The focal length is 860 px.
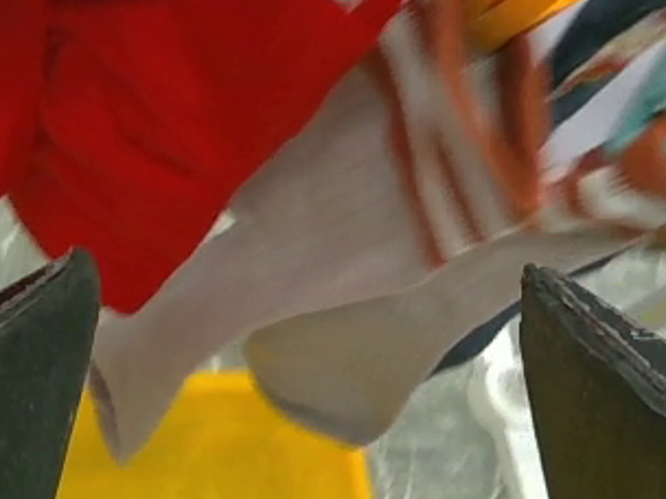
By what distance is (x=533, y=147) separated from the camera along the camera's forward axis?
205 mm

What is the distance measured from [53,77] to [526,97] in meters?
0.127

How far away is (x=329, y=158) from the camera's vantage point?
24.1 centimetres

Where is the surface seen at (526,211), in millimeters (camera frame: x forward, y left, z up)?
(216, -49, 10)

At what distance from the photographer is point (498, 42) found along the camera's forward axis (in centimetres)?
19.3

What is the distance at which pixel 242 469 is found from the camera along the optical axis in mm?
576

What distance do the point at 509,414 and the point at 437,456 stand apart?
0.220 ft

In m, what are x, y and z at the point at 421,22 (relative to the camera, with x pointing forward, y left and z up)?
(0.199, -0.021, 0.054)

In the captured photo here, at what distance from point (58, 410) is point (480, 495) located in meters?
0.574

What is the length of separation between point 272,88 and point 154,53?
35 millimetres

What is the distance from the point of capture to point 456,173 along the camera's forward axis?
217mm

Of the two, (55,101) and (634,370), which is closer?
(634,370)

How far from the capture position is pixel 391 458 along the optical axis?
63.9cm

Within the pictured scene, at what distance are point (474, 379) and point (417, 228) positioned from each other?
1.573ft

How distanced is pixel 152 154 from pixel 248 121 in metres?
0.036

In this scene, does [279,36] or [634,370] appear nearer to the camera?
[634,370]

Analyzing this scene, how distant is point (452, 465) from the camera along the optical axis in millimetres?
662

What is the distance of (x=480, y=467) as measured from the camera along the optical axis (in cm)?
67.5

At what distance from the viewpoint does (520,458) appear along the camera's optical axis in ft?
2.205

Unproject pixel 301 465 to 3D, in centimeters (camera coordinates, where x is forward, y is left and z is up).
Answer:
(59.1, 2.1, -14.4)
